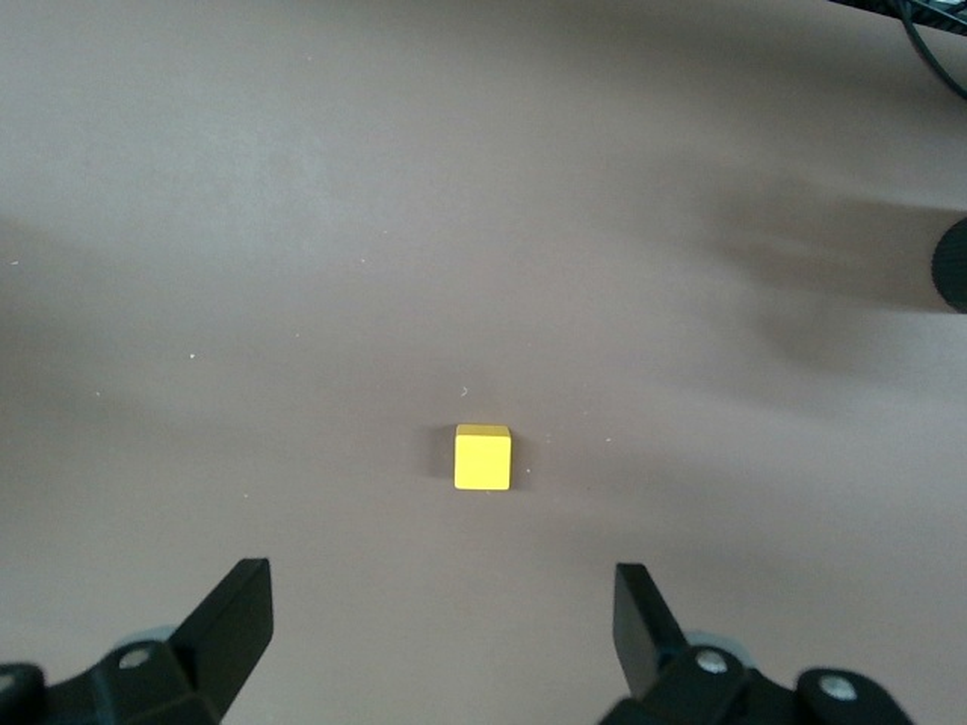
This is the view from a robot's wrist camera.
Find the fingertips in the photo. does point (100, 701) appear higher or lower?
Lower.
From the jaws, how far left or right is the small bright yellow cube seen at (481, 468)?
Right: 0.009 meters.
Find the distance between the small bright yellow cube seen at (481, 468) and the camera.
Around 0.529 meters.
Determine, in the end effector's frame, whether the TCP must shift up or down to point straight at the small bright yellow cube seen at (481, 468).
Down.
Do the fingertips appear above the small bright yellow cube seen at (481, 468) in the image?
No.
